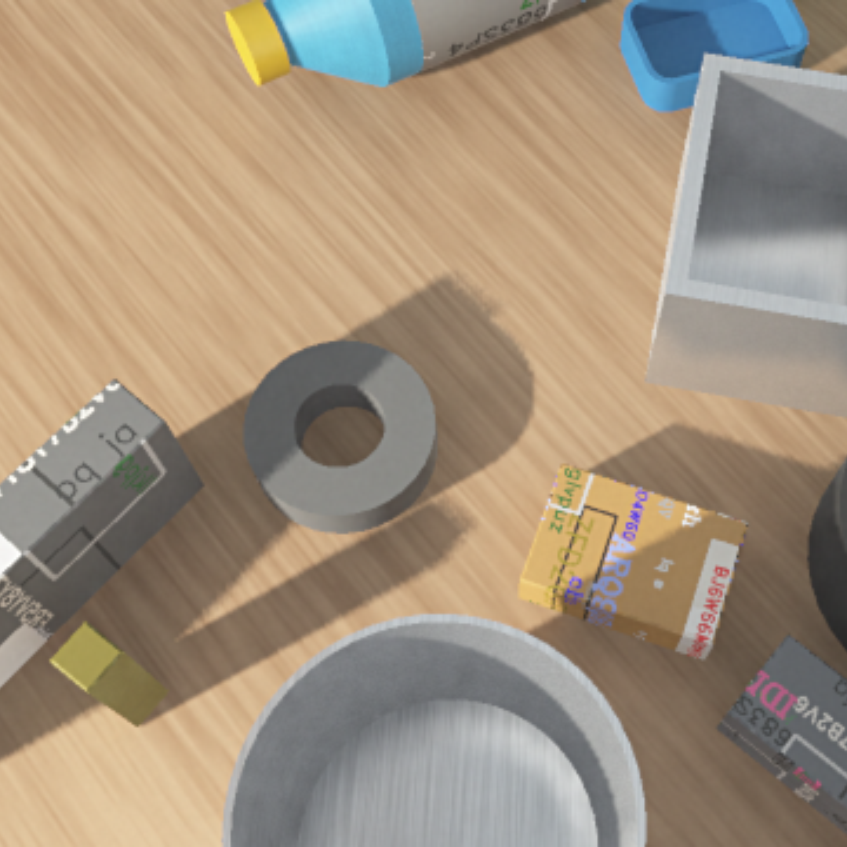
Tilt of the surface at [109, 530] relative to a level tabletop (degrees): 90
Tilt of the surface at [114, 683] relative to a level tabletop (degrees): 89
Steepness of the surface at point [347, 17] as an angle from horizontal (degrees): 57
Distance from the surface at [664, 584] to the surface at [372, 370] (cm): 12.9
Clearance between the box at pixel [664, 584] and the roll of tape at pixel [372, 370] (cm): 4.5
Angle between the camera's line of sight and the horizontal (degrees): 66
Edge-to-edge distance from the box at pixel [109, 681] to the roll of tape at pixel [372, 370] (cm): 7.0
